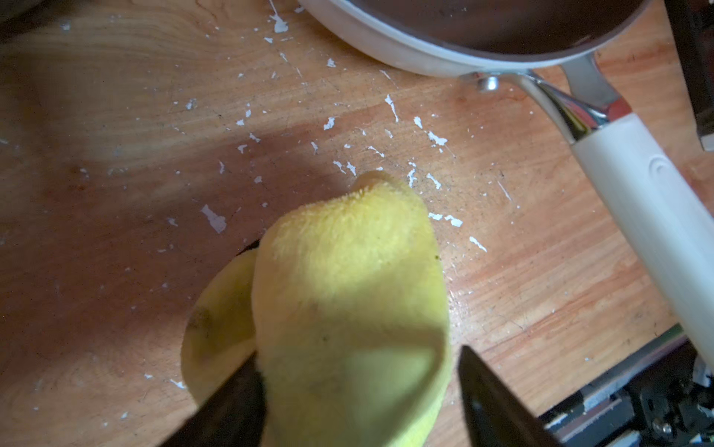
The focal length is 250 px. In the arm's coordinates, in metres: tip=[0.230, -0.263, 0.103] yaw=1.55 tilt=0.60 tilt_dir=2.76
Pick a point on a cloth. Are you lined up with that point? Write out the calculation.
Cloth: at (348, 289)
Going straight down, the gripper lands at: (333, 302)
Gap right in the image: about -0.008 m (measured in the arm's xy plane; from this camera angle, the point appears right of the landing spot)
Gap up in the image: about 0.027 m
Image right, in the arm's axes = (cos(yaw), sin(yaw)) = (cos(1.55), sin(1.55)) = (0.021, 1.000)
Image up, in the arm's axes = (-sin(yaw), cos(yaw)) = (-1.000, 0.021)
Move = gap right * image right + gap up * image up = -0.008 * (0.021, 1.000) + 0.027 * (-1.000, 0.021) = (-0.027, -0.007) m
Target = tip + move = (0.230, -0.263) + (-0.027, -0.007) = (0.203, -0.270) m
Distance to move = sqrt((-0.027)^2 + (-0.007)^2) = 0.028 m
Lined up (within 0.02 m)? 0.028 >= 0.02, so no
